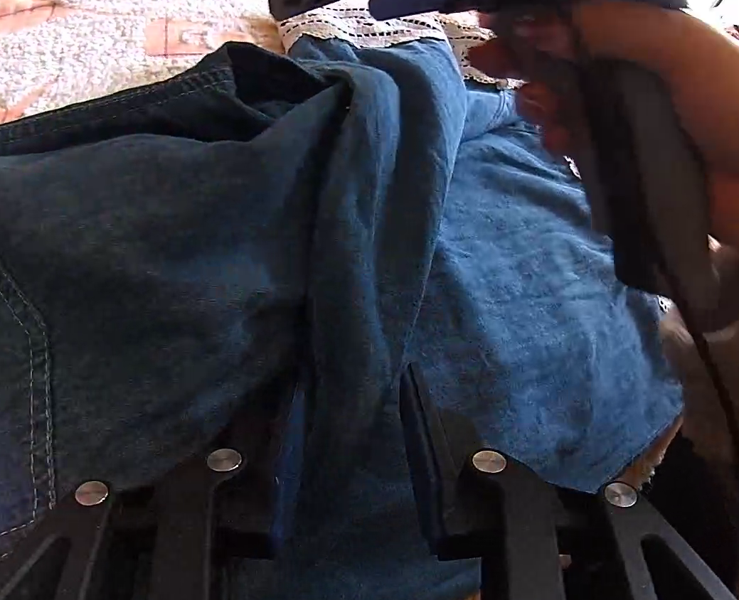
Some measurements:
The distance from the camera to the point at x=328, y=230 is 0.126 metres.
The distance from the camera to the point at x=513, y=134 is 0.234 metres.
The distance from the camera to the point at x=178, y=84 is 0.124 metres.
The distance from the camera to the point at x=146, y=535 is 0.062 metres.
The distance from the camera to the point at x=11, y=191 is 0.085 metres.
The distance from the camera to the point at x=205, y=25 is 0.208 metres.
